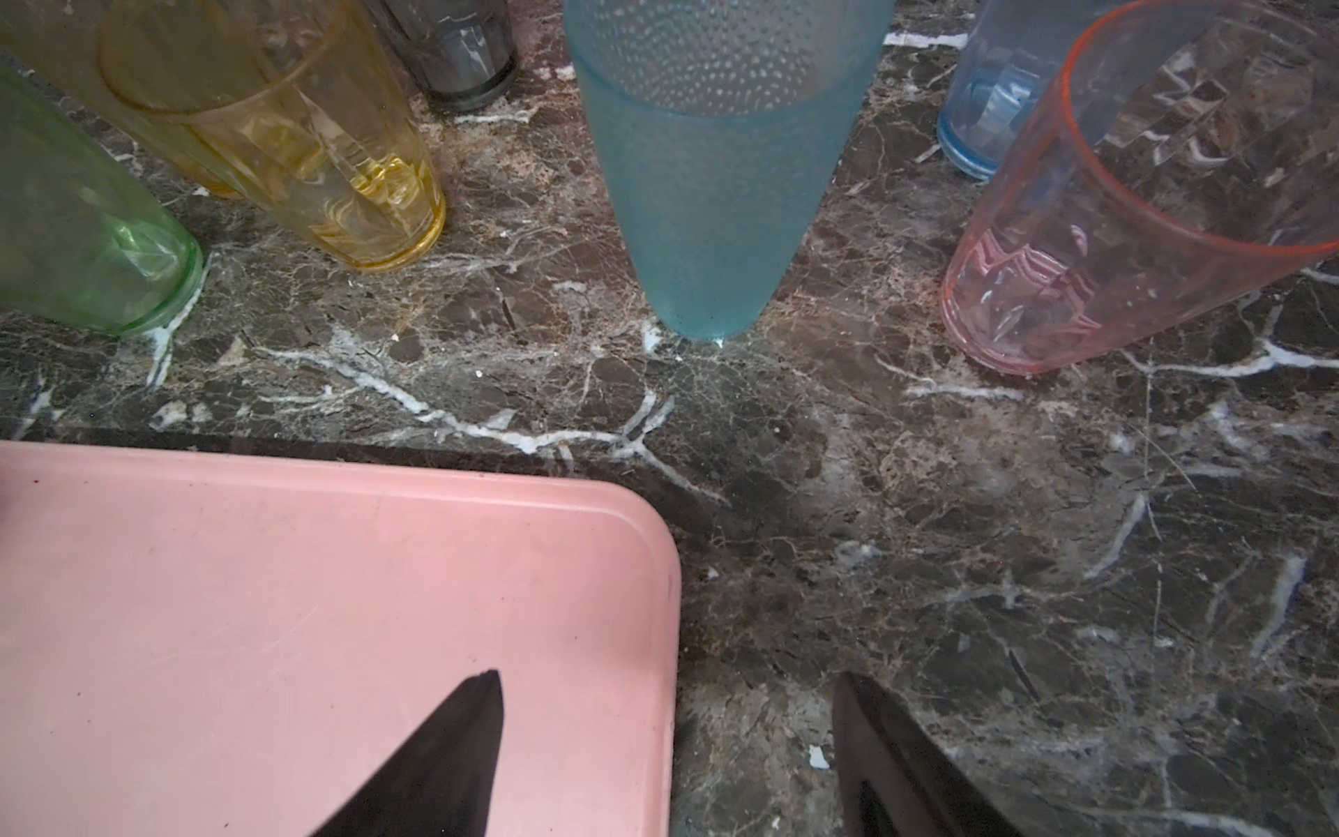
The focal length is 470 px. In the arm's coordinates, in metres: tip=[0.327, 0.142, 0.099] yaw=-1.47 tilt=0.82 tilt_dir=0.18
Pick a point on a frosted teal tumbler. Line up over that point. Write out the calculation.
Frosted teal tumbler: pixel (722, 88)
Spot straight below the gripper: (676, 665)
Gap right in the image ≈ 0.017 m
Gap up in the image ≈ 0.117 m
Image right, in the arm's axes = (cos(yaw), sin(yaw)) = (cos(-1.47), sin(-1.47)) = (0.101, -0.995)
Image up, in the arm's axes = (-sin(yaw), cos(yaw)) = (0.995, 0.101)
Move = gap right × image right + gap up × image up = 0.017 × (0.101, -0.995) + 0.117 × (0.995, 0.101) = (0.118, -0.005) m
New position = tip + move = (0.327, 0.142) + (0.118, -0.005) = (0.445, 0.137) m
Distance to move = √(0.118² + (-0.005)²) = 0.118 m
Lined up before the move (within 0.02 m)? 0.118 ≥ 0.02, so no
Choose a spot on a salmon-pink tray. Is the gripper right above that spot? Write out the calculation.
Salmon-pink tray: pixel (248, 612)
Spot straight below the gripper: (676, 665)
Gap right in the image ≈ -0.171 m
Gap up in the image ≈ 0.017 m
Image right, in the arm's axes = (cos(yaw), sin(yaw)) = (cos(-1.47), sin(-1.47)) = (0.101, -0.995)
Image up, in the arm's axes = (-sin(yaw), cos(yaw)) = (0.995, 0.101)
Move = gap right × image right + gap up × image up = -0.171 × (0.101, -0.995) + 0.017 × (0.995, 0.101) = (0.000, 0.172) m
New position = tip + move = (0.327, 0.142) + (0.000, 0.172) = (0.327, 0.314) m
Distance to move = √(0.000² + 0.172²) = 0.172 m
Lined up (within 0.02 m)? 0.172 ≥ 0.02, so no
